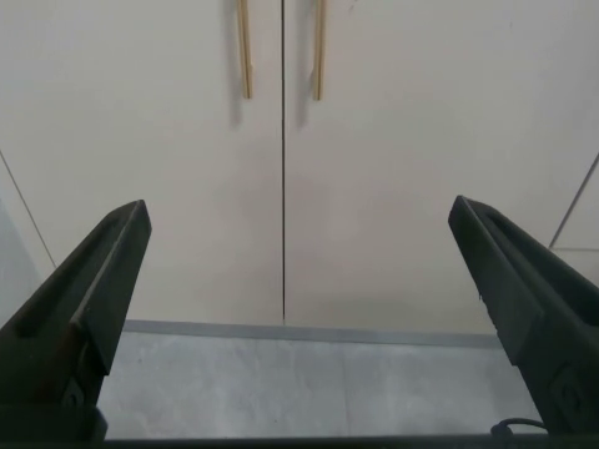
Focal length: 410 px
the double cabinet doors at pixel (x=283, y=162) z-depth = 54.5 centimeters
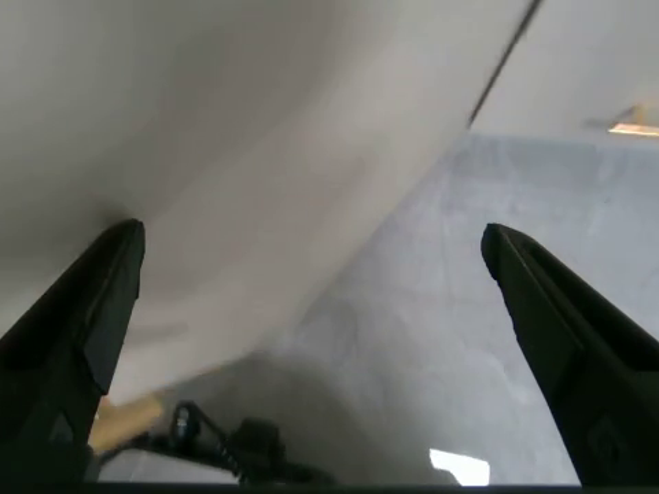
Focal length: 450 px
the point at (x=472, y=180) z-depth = 73.6 centimeters
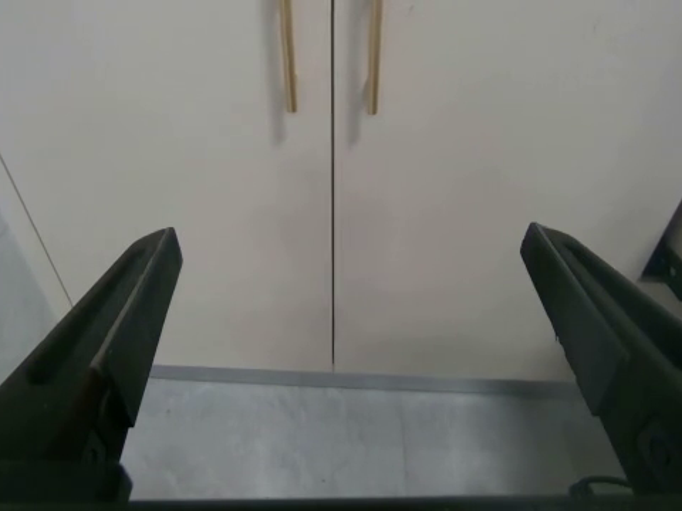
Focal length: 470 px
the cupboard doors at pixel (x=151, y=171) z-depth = 53.0 centimeters
